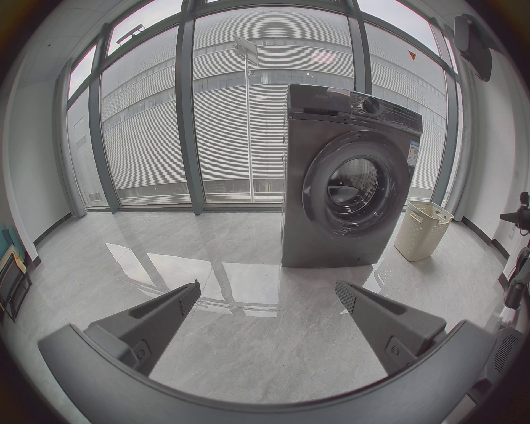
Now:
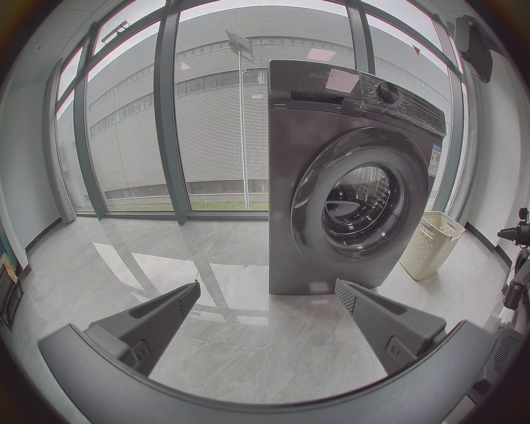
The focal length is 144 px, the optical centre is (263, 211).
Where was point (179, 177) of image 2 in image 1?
[196, 170]
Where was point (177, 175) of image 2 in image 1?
[195, 168]
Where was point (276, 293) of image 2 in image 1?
[288, 265]
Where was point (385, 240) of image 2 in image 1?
[377, 218]
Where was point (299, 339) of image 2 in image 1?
[308, 303]
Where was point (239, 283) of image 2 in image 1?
[255, 260]
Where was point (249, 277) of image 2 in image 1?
[264, 255]
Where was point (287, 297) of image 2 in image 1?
[297, 269]
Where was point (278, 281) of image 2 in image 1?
[290, 254]
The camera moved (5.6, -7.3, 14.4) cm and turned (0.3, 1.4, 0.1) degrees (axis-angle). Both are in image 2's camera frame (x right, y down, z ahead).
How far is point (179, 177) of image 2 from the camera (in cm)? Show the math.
Match in image 1: (196, 170)
Lens distortion: too large to triangulate
Estimated depth ~ 108.0 cm
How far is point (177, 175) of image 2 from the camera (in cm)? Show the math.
Match in image 1: (195, 168)
Lens distortion: too large to triangulate
Estimated depth ~ 106.3 cm
